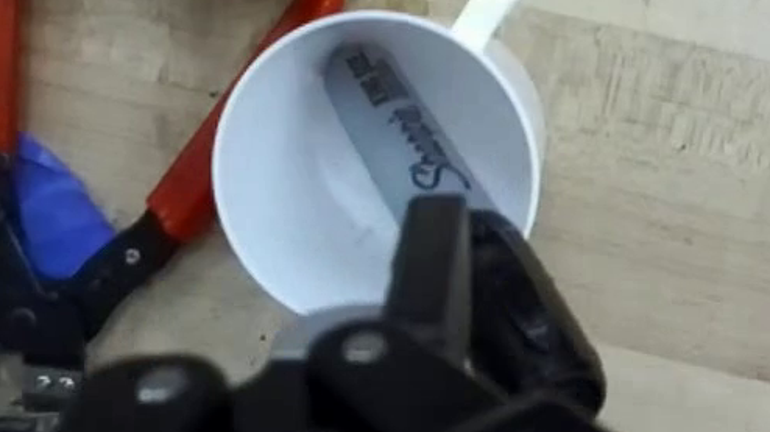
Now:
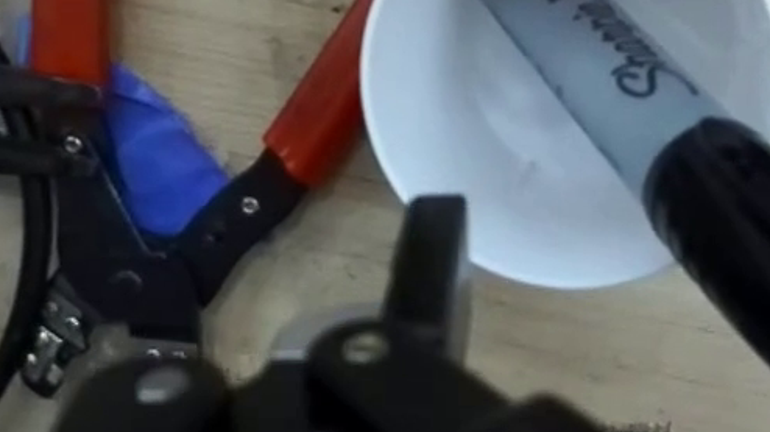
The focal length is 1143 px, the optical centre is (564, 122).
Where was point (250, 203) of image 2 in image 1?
[132, 254]
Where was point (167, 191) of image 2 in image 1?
[62, 241]
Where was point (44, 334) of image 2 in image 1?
out of view
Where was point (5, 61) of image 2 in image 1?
out of view
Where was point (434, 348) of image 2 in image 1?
on the gripper
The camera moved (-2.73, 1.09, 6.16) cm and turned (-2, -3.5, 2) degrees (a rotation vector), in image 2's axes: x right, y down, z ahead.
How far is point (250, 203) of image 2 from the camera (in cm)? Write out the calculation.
Match in image 1: (132, 254)
Lens distortion: small
Corrected for the turn = (132, 254) rotated by (2, 3.5, -2) degrees = (215, 225)
Shift in x = 215 - 250 = -35 px
Pixels from centre = 215 - 564 = -349 px
Depth = (focal length * move right - pixels from centre * move ahead) / shift = (1143 * (-2.73) - (-349) * 6.16) / (-35) = (-3120.39 - (-2149.84)) / (-35) = -970.55 / (-35) = 27.7 cm
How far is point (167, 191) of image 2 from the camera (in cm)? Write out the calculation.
Match in image 1: (62, 241)
Lens distortion: small
Corrected for the turn = (62, 241) rotated by (2, 3.5, -2) degrees = (148, 214)
Shift in y = 214 - 191 = 23 px
Pixels from centre = 214 - 122 = 92 px
Depth = (focal length * move down - pixels from centre * move ahead) / shift = (1143 * 1.09 - 92 * 6.16) / 23 = (1245.87 - 566.72) / 23 = 679.15 / 23 = 29.5 cm
